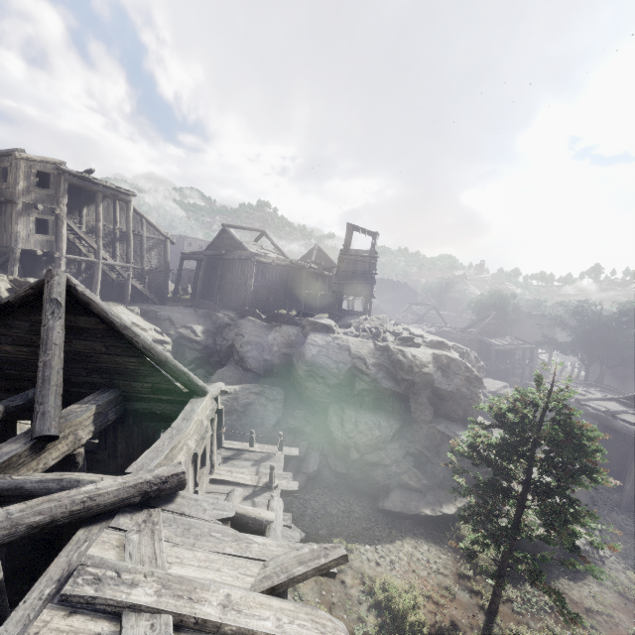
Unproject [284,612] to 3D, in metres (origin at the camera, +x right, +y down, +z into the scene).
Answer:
(-0.41, 3.60, 3.87)

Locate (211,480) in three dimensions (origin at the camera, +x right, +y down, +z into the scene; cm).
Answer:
(-344, 531, 1033)

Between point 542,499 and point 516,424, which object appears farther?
point 516,424

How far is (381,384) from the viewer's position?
17.4 meters

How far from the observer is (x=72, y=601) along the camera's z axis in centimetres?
335

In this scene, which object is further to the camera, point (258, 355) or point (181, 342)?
point (181, 342)

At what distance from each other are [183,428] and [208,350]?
1877cm

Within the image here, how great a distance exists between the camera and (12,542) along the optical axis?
3902 mm

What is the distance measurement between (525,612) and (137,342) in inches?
593

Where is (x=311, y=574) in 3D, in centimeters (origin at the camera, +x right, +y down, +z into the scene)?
(-9, 348, 429)

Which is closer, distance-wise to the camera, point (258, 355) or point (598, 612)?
point (598, 612)

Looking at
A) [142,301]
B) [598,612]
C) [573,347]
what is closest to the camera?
[598,612]

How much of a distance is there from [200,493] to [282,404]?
9.34 meters

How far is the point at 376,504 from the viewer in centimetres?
1444

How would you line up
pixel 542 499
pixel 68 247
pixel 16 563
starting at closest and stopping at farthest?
pixel 542 499
pixel 16 563
pixel 68 247

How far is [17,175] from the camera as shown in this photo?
728 inches

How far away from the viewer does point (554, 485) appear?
29.8 feet

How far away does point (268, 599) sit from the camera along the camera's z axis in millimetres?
3977

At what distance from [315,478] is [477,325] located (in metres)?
48.1

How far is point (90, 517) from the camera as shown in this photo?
4.40m

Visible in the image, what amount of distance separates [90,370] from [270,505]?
22.6ft

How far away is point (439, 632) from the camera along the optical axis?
30.7 feet

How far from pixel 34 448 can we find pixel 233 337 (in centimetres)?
1870
